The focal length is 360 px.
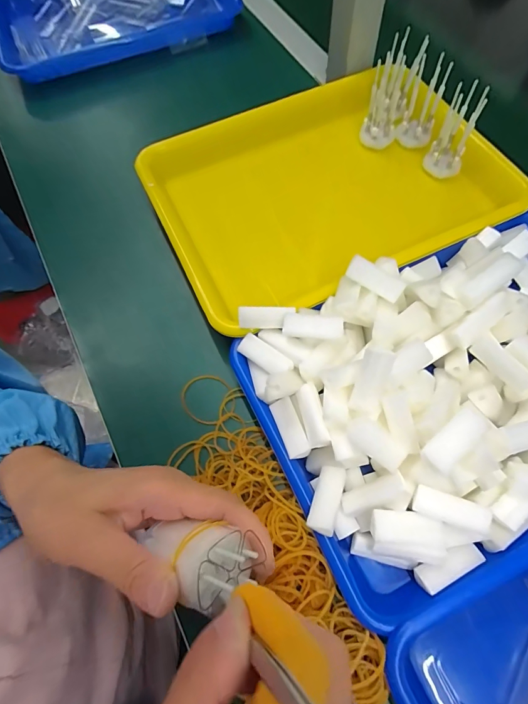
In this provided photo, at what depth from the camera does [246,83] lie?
1.959 ft

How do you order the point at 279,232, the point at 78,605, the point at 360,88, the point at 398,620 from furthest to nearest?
the point at 279,232, the point at 360,88, the point at 78,605, the point at 398,620

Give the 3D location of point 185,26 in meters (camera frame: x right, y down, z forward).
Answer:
(-0.105, -0.442, 0.547)

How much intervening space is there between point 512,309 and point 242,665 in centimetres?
28.0

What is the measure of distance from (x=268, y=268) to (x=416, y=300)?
30.3cm

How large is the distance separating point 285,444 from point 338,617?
0.386 feet

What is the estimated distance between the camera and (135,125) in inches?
20.80

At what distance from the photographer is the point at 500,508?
227mm

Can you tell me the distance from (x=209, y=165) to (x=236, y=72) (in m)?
0.274

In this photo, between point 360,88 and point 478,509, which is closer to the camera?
point 478,509

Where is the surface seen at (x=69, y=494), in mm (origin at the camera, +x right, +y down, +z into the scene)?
(-101, 77, 185)

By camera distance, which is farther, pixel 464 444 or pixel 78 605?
pixel 78 605

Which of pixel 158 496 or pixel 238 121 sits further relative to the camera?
pixel 238 121

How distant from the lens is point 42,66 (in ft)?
1.710

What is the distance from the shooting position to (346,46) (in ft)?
1.408

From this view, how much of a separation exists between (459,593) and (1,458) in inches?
11.97

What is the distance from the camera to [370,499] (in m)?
0.234

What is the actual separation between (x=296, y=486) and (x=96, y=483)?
130mm

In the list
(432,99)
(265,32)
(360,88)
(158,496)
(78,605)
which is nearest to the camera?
(158,496)

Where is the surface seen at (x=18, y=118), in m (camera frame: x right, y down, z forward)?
(-0.326, -0.306, 0.527)

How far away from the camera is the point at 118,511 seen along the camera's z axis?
18.4 centimetres

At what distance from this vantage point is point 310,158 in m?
0.458

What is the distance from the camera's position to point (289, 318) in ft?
0.922
